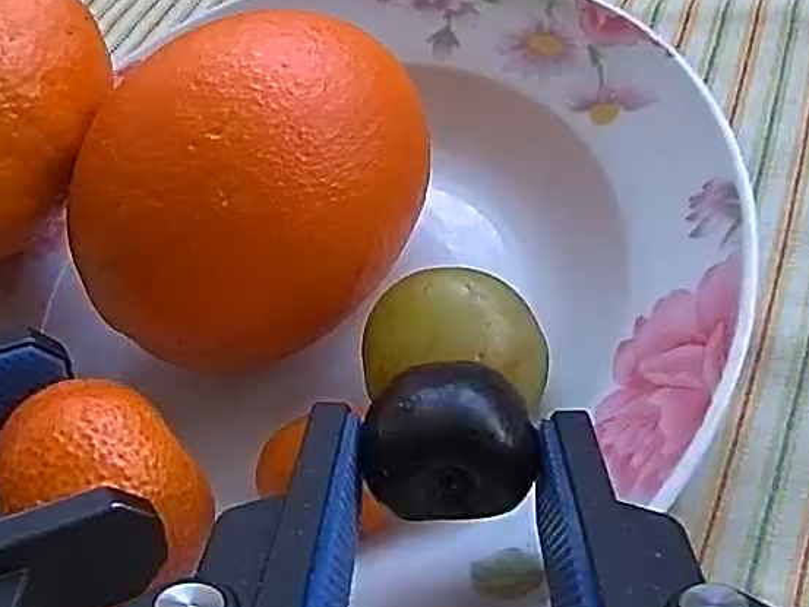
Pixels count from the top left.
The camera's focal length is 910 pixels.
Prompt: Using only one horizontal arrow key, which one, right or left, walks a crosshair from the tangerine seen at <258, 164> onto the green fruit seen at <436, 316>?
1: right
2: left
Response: 1

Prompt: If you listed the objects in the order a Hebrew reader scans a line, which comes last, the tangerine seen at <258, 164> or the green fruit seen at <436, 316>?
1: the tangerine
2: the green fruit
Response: 1

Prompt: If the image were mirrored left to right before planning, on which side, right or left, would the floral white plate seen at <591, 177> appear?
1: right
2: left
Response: 2

